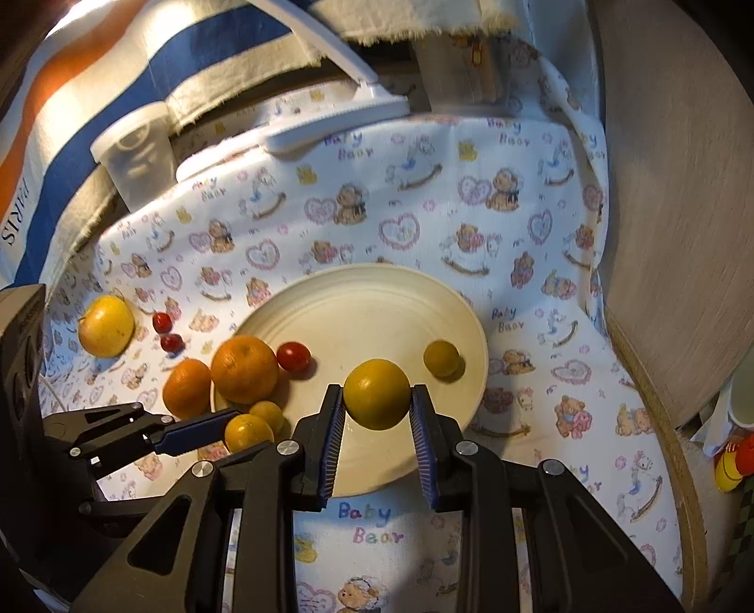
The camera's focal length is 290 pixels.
Q: A person stands in front of the camera, facing it. Which of their hands, left or right, is nearer to the orange @ column 244, row 367?
A: right
Q: Before grasping, the arm should get the orange @ column 244, row 367 into the image centre. Should the camera yaw right or left?
A: left
